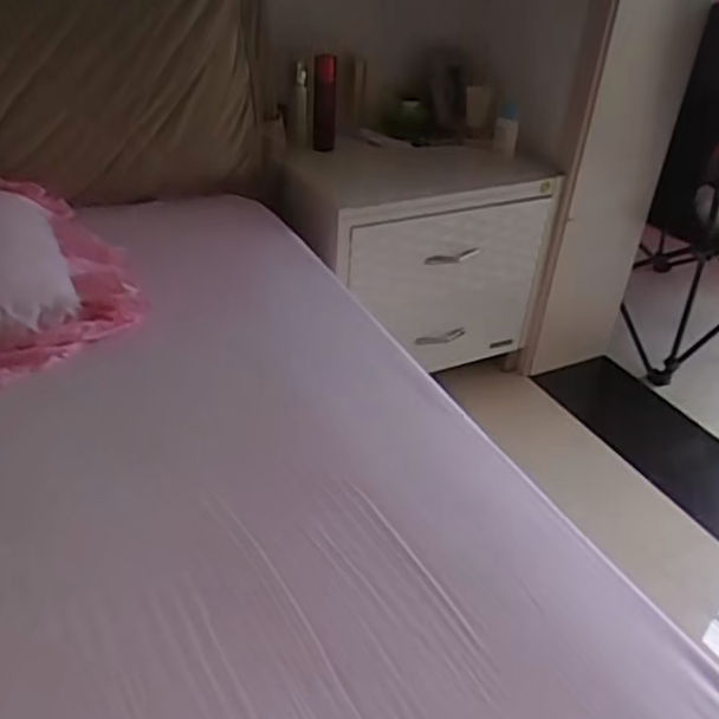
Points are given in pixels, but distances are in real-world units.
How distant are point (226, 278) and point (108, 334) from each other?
0.622 ft

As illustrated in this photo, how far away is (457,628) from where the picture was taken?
1.921 feet

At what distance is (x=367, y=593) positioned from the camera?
0.607 m

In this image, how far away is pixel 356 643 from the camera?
0.569 meters

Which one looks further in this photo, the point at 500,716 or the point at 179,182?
the point at 179,182

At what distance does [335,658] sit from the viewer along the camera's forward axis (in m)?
0.558

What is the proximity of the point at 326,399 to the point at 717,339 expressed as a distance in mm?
1398

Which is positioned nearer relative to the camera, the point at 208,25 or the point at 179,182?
the point at 208,25

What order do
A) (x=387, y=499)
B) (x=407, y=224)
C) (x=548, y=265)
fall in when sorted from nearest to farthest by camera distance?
(x=387, y=499) → (x=407, y=224) → (x=548, y=265)

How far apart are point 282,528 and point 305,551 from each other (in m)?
0.036

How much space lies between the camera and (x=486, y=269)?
1443mm

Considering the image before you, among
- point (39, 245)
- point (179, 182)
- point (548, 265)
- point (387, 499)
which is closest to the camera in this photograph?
point (387, 499)

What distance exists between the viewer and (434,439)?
772 millimetres

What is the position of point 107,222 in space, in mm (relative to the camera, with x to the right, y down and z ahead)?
(-400, -217, 1105)

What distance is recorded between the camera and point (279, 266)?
101.6cm

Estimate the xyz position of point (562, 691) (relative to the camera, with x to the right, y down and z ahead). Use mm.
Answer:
(157, 257, 540)

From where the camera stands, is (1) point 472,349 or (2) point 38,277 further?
(1) point 472,349

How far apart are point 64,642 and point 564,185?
1.251 metres

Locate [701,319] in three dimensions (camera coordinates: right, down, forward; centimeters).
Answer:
(86.0, -10.0, 175.1)

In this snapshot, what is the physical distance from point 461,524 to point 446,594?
8.7cm

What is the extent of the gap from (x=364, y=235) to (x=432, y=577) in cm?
75.3

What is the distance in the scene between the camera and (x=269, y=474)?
2.300 feet

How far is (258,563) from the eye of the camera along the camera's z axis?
2.056 ft
